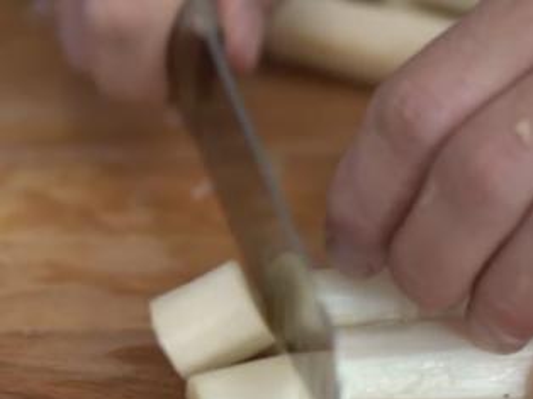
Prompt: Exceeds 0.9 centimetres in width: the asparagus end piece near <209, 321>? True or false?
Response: true

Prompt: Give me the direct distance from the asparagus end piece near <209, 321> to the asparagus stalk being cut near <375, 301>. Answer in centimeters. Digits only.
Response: 4.1

